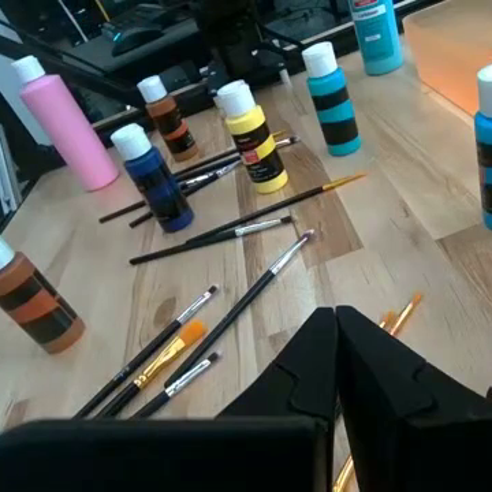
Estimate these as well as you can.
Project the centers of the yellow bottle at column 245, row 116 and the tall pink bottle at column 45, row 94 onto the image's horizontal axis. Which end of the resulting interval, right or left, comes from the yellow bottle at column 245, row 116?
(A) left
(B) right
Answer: (B) right
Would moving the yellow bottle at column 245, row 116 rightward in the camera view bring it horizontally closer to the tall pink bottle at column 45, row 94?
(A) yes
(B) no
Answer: (B) no
